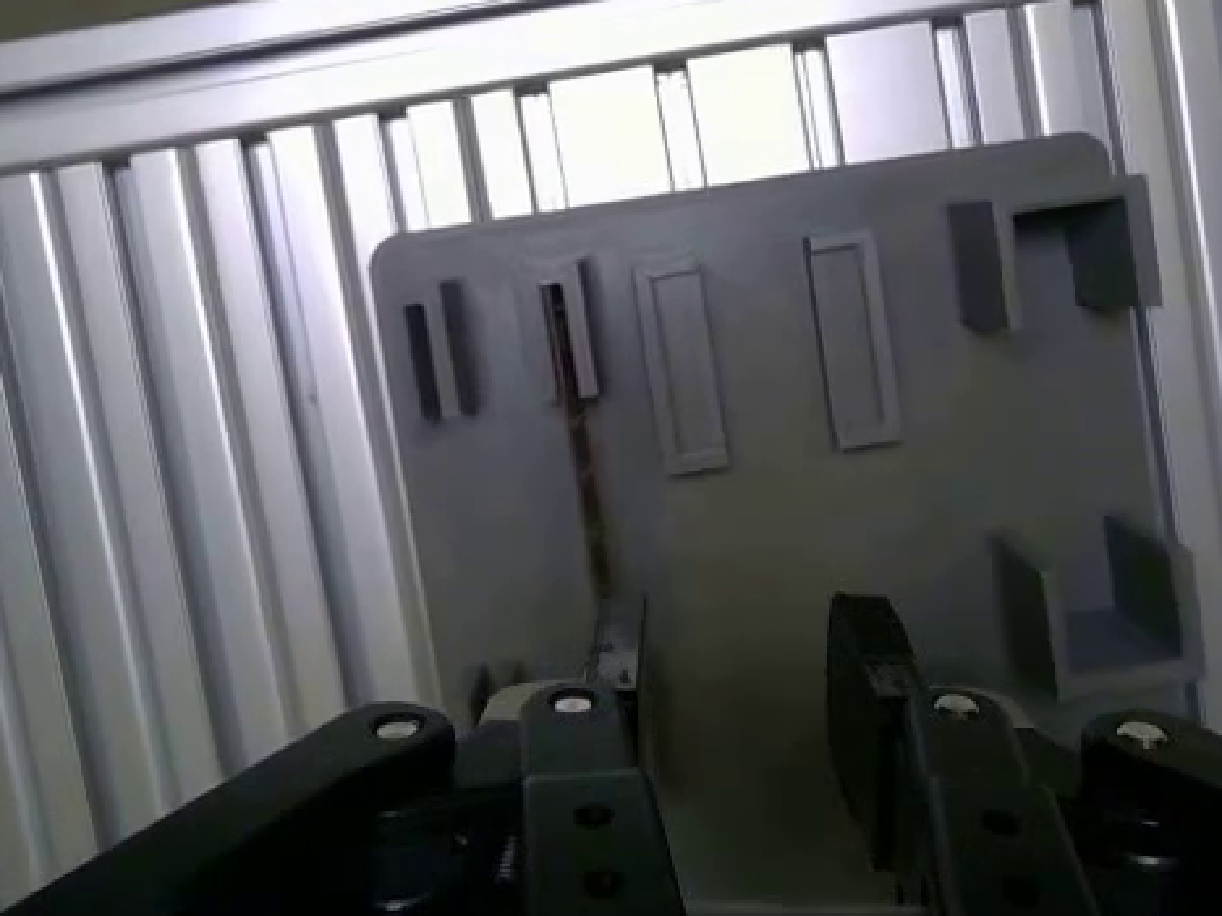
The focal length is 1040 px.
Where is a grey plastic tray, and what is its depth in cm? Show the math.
Location: (856, 378)
Opposite edges: (426, 596), (1155, 487)
Span in the image = √((1155 − 426)² + (596 − 487)²) = 737 px
Physical span ≈ 20.7 cm
Distance from the camera = focal length × physical span ÷ span in the image = 1040 × 20.7 ÷ 737 = 29.2 cm
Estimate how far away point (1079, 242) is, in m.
0.279
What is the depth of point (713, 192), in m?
0.284
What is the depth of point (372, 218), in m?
0.291
